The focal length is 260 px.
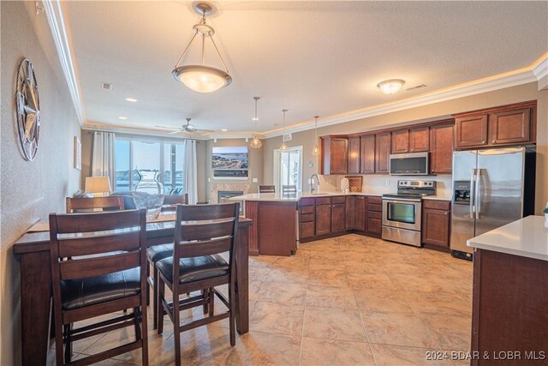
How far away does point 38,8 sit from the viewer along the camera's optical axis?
5.95 ft

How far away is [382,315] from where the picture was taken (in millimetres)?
2381

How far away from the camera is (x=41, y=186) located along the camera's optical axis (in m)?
2.07

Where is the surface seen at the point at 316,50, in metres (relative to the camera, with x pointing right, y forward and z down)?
(0.46, 2.80, -1.42)

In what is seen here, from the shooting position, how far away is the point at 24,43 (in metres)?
1.57

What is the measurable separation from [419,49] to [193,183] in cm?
719

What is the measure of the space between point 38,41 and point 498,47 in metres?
4.20

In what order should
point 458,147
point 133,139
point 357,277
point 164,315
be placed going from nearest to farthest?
point 164,315 < point 357,277 < point 458,147 < point 133,139

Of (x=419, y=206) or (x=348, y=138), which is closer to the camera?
(x=419, y=206)

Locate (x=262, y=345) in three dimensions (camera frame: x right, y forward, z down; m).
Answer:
(-0.09, 1.97, 1.22)

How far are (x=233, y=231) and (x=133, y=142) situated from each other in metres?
7.24

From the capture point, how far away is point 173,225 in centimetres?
189

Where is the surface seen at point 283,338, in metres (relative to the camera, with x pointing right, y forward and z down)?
(0.08, 2.05, 1.22)

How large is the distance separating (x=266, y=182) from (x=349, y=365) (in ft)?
21.9

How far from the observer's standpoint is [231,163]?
8.28 meters

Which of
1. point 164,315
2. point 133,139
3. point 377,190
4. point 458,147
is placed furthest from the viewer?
point 133,139

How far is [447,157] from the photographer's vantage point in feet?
15.0

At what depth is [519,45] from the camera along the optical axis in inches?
106

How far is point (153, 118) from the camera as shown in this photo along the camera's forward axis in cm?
629

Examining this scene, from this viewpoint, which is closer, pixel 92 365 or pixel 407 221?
pixel 92 365

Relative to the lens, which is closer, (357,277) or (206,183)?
(357,277)

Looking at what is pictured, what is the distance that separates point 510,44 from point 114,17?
150 inches

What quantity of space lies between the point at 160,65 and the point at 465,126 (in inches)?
175
